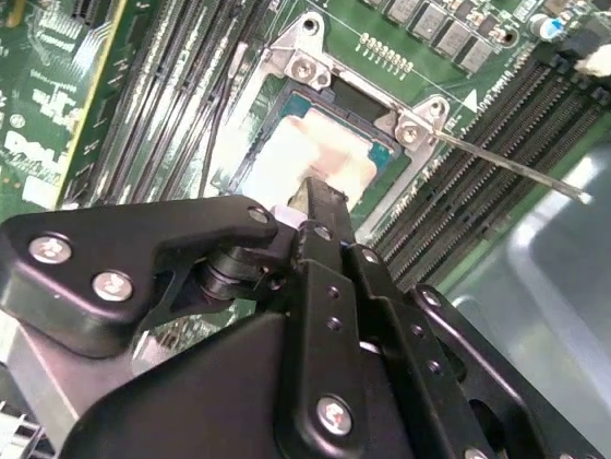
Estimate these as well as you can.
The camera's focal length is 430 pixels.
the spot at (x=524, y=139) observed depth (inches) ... 6.8
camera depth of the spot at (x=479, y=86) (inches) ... 6.4
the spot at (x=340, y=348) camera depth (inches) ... 3.0
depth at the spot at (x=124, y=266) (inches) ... 2.9
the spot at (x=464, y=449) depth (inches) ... 2.7
